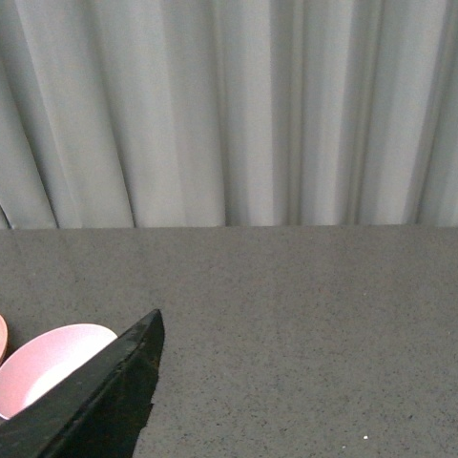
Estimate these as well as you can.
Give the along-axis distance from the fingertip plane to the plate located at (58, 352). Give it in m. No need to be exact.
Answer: 0.22
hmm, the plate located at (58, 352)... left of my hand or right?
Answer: left
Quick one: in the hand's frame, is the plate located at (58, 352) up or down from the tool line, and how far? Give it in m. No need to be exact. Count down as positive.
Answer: 0.26
